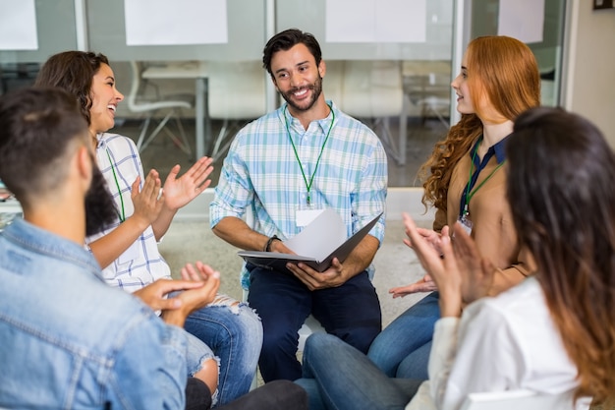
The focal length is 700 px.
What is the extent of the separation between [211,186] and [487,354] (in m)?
4.20

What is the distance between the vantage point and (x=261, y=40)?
4.80 meters

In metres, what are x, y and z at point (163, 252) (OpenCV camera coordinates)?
(-0.92, 0.30, 4.46)

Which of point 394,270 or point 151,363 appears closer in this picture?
point 151,363

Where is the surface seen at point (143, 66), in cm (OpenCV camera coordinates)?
(-114, -97, 488)

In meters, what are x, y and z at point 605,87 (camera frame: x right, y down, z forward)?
(2.31, -0.91, 5.39)

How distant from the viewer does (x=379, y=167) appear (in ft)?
8.96

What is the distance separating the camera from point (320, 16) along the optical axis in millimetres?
4770

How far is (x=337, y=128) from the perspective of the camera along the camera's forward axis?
274 centimetres

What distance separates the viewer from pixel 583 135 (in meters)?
1.21

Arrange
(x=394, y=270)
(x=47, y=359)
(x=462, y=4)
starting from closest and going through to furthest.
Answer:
1. (x=47, y=359)
2. (x=394, y=270)
3. (x=462, y=4)

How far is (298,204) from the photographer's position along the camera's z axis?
8.82ft

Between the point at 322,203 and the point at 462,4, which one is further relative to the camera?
the point at 462,4

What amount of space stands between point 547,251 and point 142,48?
4.07 meters

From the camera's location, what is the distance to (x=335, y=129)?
274 centimetres

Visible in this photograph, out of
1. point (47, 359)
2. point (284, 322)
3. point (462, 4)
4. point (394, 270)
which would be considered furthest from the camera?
point (462, 4)

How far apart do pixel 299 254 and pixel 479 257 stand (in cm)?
95

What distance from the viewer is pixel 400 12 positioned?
4809 millimetres

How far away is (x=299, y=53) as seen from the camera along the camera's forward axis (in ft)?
9.05

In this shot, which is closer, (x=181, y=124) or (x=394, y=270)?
(x=394, y=270)

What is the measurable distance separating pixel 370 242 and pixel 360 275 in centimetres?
13

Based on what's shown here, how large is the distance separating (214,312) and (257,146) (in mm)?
808

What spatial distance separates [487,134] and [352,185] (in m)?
0.61
